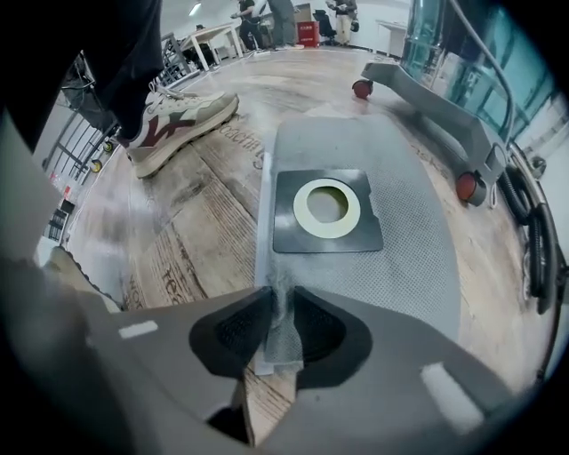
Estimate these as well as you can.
Operator: i need the depth for the dust bag at column 404, row 259
(in mm) Leave out the unit. (Use "none" if it's out of view.)
Robot: 104
Operator: Along the viewing direction, how far away is the point at column 259, row 263? (in mm) Leave out the unit.
Robot: 121
Operator: What's the camera-distance offset of the point at column 254, row 188 beyond the point at column 328, row 259? (in mm) Leave out the unit.
Robot: 40
